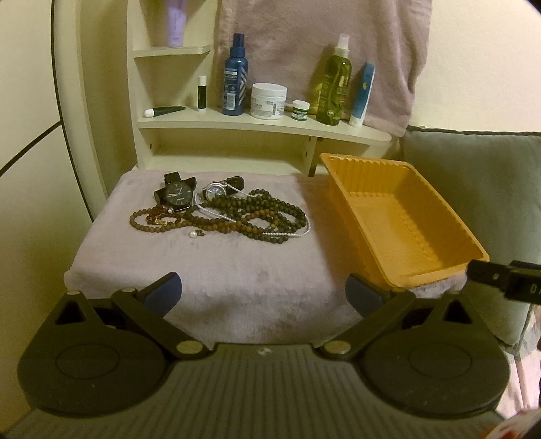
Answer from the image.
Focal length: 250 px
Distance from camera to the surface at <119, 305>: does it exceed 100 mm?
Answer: no
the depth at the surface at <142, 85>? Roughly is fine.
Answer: That's 371 mm.
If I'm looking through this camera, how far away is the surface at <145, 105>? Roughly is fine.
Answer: Looks like 404 mm.
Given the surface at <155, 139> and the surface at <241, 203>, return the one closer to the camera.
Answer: Closer: the surface at <241, 203>
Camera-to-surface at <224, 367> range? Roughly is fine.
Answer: About 51 mm.
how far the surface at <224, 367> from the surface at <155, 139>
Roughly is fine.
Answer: Roughly 528 mm in a straight line.
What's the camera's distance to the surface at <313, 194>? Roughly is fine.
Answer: Depth: 430 mm.
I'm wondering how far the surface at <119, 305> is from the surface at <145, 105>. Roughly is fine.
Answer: Around 441 mm.
